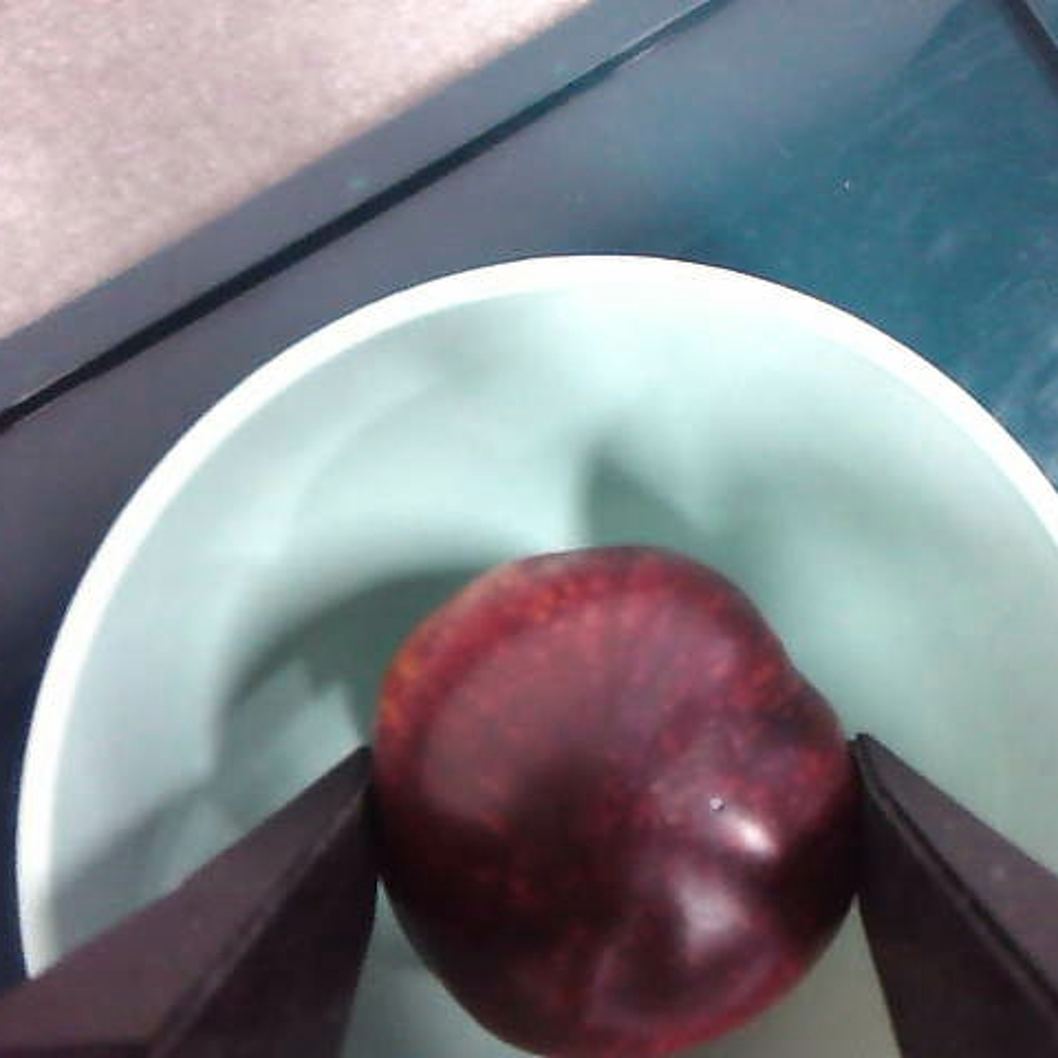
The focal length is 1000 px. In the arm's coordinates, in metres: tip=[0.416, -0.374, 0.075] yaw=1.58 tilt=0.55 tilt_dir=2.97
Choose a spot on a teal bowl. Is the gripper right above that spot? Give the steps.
Teal bowl: at (781, 441)
Spot straight below the gripper: (628, 770)
Offset right in the image ≈ 0.021 m
Offset up in the image ≈ 0.043 m
Image right, in the arm's axes = (cos(yaw), sin(yaw)) = (cos(1.58), sin(1.58)) = (-0.009, 1.000)
Image up, in the arm's axes = (-sin(yaw), cos(yaw)) = (-1.000, -0.009)
Move = offset right × image right + offset up × image up = 0.021 × (-0.009, 1.000) + 0.043 × (-1.000, -0.009) = (-0.043, 0.021) m
New position = tip + move = (0.416, -0.374) + (-0.043, 0.021) = (0.373, -0.353) m
Distance to move = √((-0.043)² + 0.021²) = 0.048 m
Lined up (within 0.02 m)? 0.048 ≥ 0.02, so no
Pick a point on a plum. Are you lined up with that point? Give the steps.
Plum: at (616, 794)
Spot straight below the gripper: (628, 770)
Offset right in the image ≈ -0.004 m
Offset up in the image ≈ -0.001 m
Image right, in the arm's axes = (cos(yaw), sin(yaw)) = (cos(1.58), sin(1.58)) = (-0.009, 1.000)
Image up, in the arm's axes = (-sin(yaw), cos(yaw)) = (-1.000, -0.009)
Move = offset right × image right + offset up × image up = -0.004 × (-0.009, 1.000) + (-0.001) × (-1.000, -0.009) = (0.001, -0.004) m
New position = tip + move = (0.416, -0.374) + (0.001, -0.004) = (0.417, -0.378) m
Distance to move = √(0.001² + (-0.004)²) = 0.004 m
Lined up (within 0.02 m)? 0.004 < 0.02, so yes
